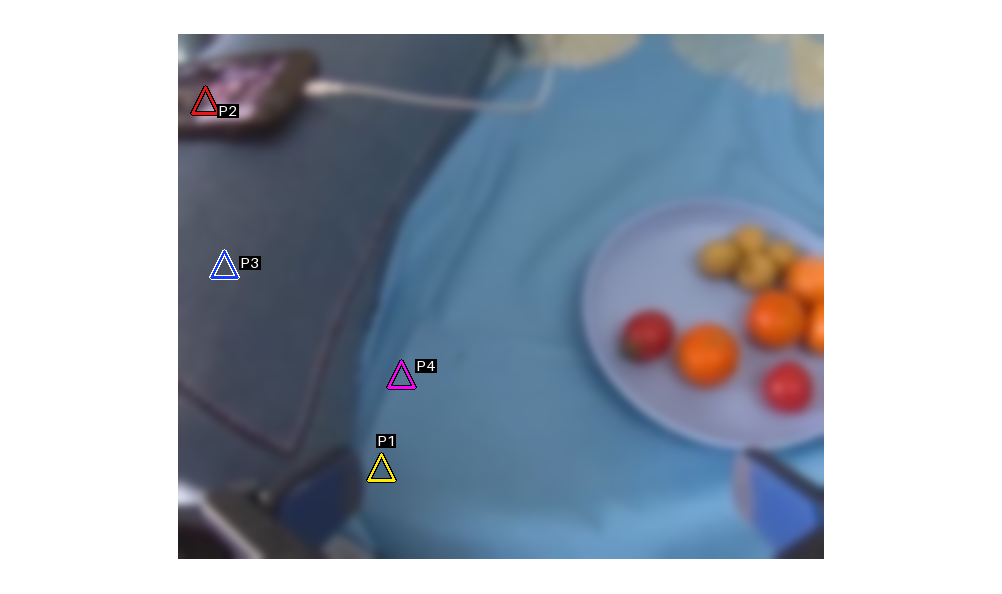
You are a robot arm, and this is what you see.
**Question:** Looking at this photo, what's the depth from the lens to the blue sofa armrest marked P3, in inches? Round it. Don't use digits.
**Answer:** Ten inches

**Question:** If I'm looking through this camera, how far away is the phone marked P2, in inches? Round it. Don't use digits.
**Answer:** Eleven inches

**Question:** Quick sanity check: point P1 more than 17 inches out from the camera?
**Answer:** Nope

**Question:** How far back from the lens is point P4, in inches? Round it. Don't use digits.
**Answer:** Fourteen inches

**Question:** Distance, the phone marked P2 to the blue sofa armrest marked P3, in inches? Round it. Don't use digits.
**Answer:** Four inches

